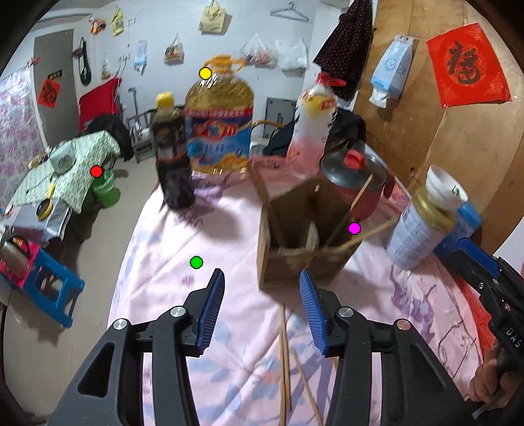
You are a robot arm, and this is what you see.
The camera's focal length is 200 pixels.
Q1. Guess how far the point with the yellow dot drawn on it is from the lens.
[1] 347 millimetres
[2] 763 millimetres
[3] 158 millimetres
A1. [1]

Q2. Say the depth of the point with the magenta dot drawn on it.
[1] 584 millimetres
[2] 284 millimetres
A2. [2]

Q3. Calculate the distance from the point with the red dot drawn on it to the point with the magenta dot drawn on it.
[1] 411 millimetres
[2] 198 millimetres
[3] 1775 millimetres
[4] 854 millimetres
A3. [3]

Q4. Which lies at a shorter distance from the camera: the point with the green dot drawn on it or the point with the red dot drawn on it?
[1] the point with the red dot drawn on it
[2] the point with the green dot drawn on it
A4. [2]

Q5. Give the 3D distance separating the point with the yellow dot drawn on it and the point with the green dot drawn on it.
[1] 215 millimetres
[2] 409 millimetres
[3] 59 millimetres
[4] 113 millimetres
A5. [2]

